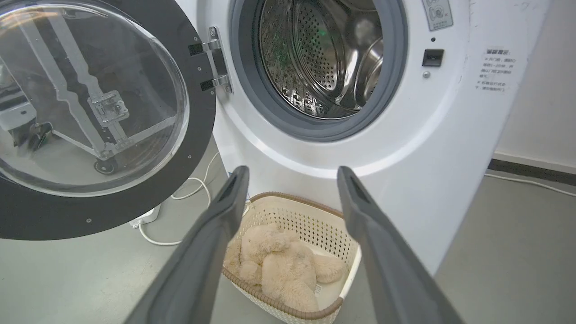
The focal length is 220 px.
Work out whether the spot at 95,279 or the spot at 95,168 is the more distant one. The spot at 95,279.
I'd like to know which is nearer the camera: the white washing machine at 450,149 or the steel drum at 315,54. The white washing machine.
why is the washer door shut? It isn't shut, the washer door is swung wide open to the left.
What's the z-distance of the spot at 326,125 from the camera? About 0.46 meters.
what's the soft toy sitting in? It's in a cream-coloured basket with holes in its sides.
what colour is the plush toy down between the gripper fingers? light tan
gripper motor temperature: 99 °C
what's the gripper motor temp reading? The gripper motor is reading 99 °C.
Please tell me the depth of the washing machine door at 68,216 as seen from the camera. About 0.38 meters.
